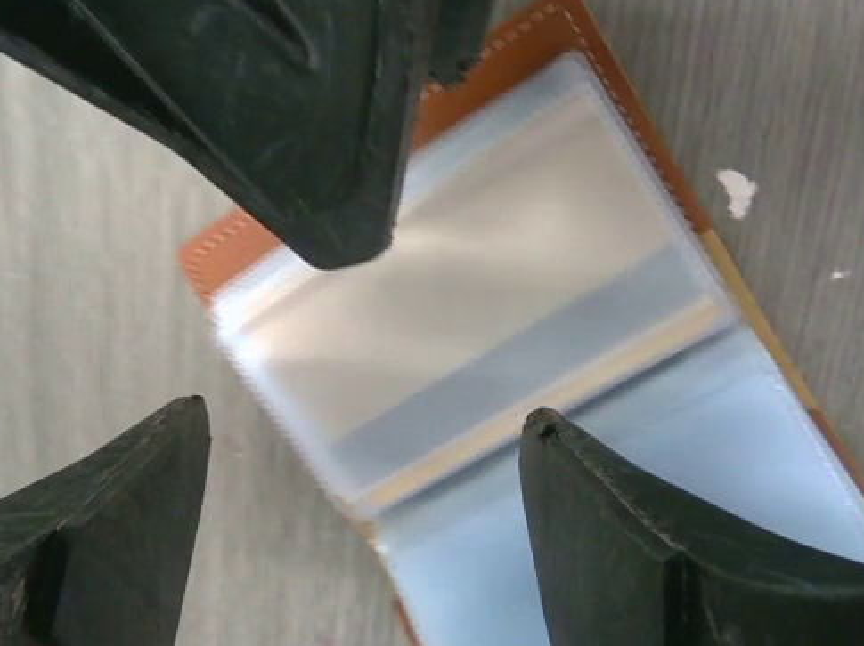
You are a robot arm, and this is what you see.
- Is the gripper's aim off the card holder at (554, 294) by no more than 0.76 in? True or false?
- False.
- how far in front of the tool tip is the card holder at (554, 294), along the approach
Report lengths in inches.
- Close to 0.9 in.
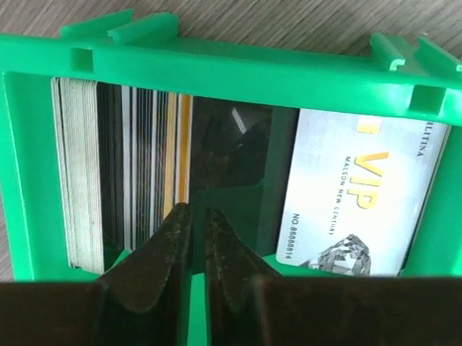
- Is the gripper's aim off the silver VIP card at (365, 158) by no more than 1.1 in? True or false?
- False.
- how far in front of the tool tip is the silver VIP card at (365, 158), along the approach
Report lengths in inches.
- Close to 1.1 in.
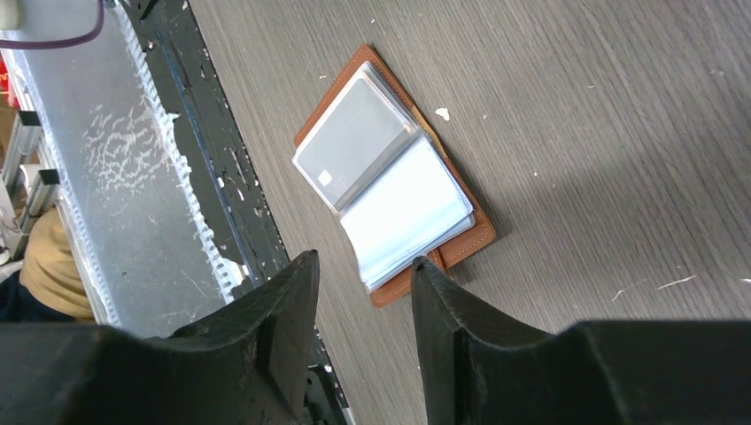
- how far in front of the tool tip is the card holder at (476, 238), along the approach
Report lengths in inches.
- Close to 2.0 in.
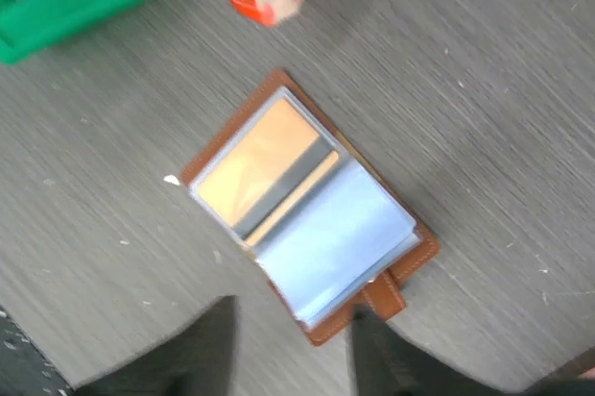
- how far in front of the tool tip is the green plastic bin at (15, 26), along the approach
Report lengths in inches.
- Close to 8.6 in.
